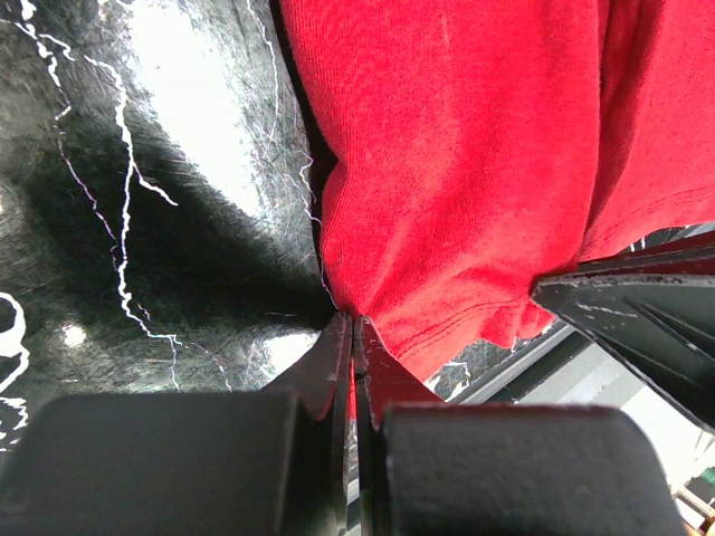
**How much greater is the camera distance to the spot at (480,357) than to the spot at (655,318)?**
About 0.059 m

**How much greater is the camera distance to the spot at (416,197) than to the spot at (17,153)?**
About 0.052 m

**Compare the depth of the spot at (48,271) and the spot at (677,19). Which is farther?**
The spot at (677,19)

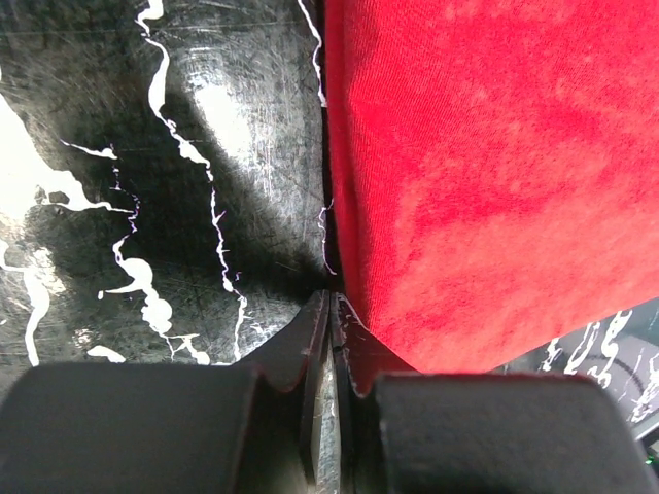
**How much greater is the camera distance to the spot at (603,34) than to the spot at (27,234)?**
About 0.023 m

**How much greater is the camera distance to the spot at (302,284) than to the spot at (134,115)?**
About 0.047 m

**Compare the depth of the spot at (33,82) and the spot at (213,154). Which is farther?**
The spot at (213,154)

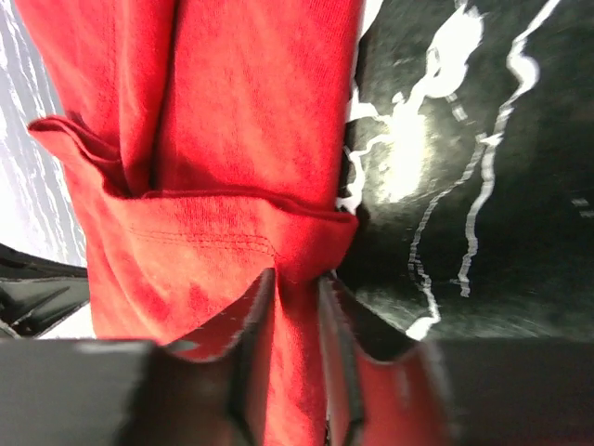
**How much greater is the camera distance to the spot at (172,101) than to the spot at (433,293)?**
About 0.037 m

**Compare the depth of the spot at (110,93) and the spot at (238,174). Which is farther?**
The spot at (110,93)

